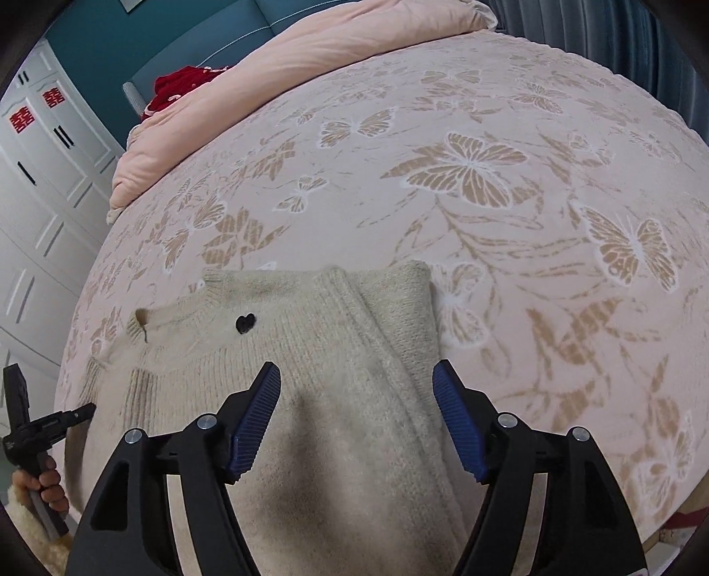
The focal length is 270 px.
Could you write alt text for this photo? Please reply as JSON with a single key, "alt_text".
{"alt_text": "A wide-angle view of a beige knitted garment laid on a bed with a butterfly-patterned cover, with black gripper fingers in the foreground and a hand holding another black device at the left."}

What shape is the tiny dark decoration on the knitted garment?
A heart

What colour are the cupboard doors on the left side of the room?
White

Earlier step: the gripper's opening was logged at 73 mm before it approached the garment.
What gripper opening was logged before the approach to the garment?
73 mm

At what distance from the camera does pixel [443, 118] appear?
Maybe 12 inches.

Could you estimate how far the bed cover at pixel [488, 177] is from the camera?
Close to 8 inches.

